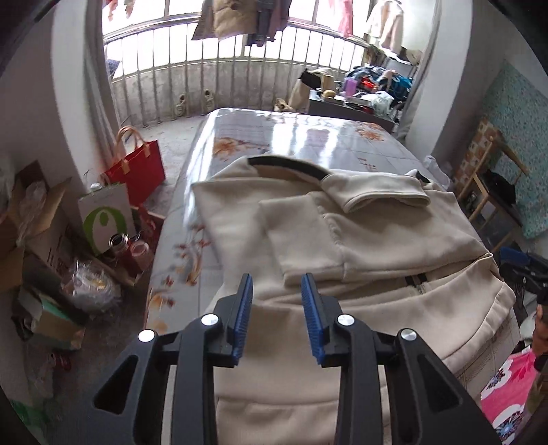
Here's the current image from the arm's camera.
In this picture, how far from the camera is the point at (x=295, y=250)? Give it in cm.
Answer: 21.3 cm
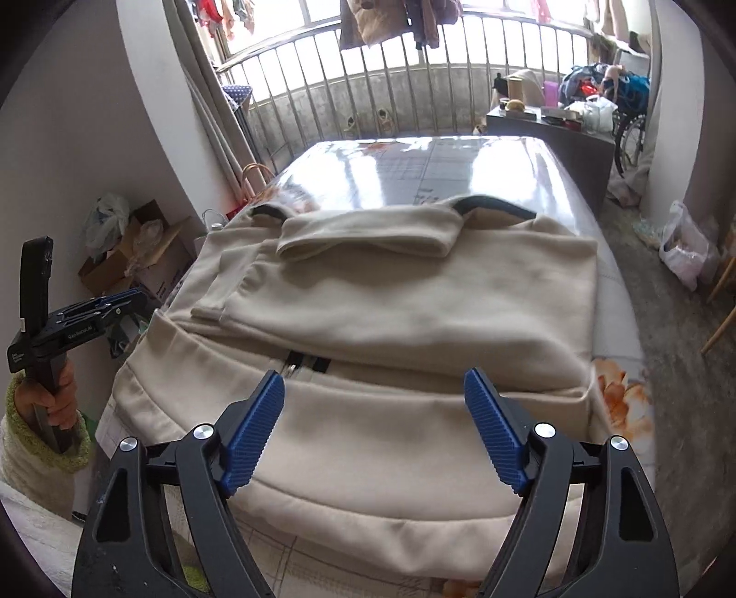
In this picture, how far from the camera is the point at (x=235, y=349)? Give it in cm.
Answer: 25.7 cm
